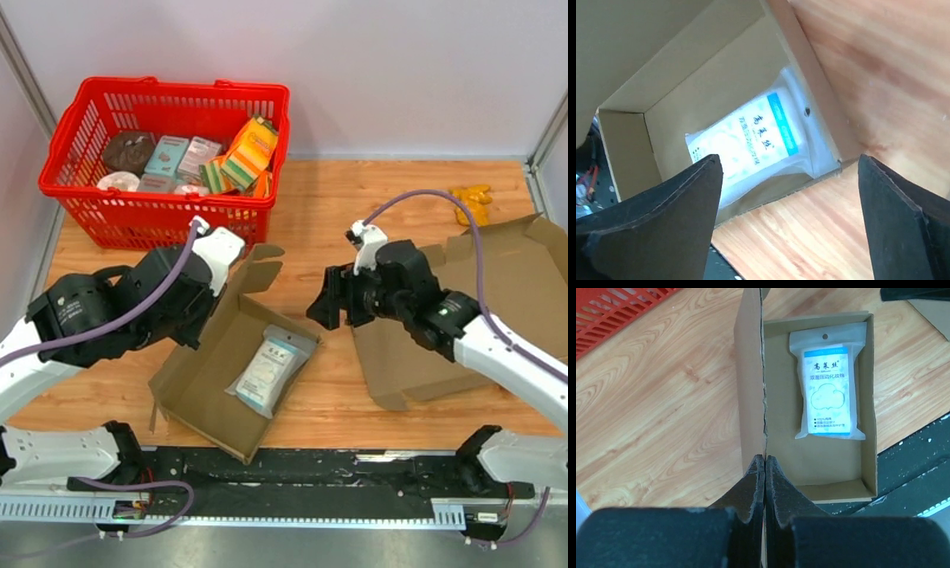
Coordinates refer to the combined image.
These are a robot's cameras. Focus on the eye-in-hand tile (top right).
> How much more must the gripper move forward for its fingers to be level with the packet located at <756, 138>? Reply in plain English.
0.093m forward.
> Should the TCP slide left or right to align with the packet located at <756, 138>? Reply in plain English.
The answer is left.
